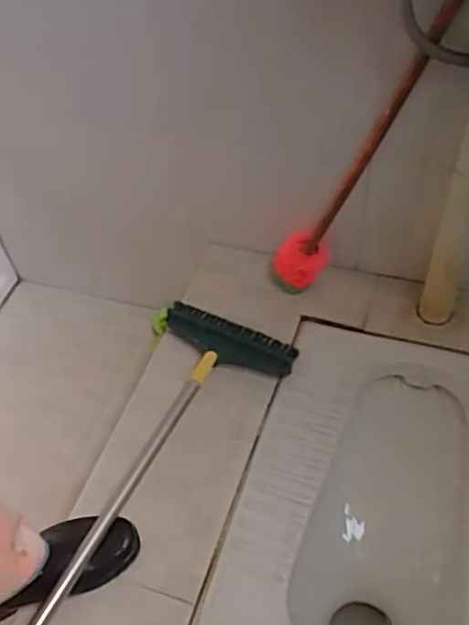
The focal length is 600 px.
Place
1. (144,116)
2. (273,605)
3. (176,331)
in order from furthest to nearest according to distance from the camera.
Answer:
1. (144,116)
2. (176,331)
3. (273,605)

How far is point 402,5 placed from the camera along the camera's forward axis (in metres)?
0.720

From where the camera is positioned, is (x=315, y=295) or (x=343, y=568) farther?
(x=315, y=295)

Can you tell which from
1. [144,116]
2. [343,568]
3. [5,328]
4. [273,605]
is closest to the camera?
[273,605]

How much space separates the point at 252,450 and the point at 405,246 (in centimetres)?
43.1

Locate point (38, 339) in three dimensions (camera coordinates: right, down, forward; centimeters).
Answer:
(-42.6, 6.1, 129.4)

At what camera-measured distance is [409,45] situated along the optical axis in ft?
2.509

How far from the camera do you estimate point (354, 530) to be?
2.877 feet

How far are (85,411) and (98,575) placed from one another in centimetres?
45.7

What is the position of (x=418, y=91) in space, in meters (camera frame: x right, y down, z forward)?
(0.233, -0.278, 0.797)

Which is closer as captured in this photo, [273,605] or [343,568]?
[273,605]

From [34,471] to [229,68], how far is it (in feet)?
2.602

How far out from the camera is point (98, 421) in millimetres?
1117

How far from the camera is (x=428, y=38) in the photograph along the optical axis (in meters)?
0.748

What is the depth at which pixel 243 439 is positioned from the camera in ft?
2.757

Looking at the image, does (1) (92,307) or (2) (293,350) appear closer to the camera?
(2) (293,350)

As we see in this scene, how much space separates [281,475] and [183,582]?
0.198 meters

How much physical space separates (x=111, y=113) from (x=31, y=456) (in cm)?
65.5

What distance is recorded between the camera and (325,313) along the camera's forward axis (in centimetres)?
99.5

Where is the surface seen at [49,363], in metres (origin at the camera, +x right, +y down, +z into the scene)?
(-0.386, 0.108, 1.239)

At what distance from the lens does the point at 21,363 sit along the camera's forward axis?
1259 millimetres

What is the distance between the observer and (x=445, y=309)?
97.0 centimetres

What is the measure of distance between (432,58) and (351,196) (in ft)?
0.821
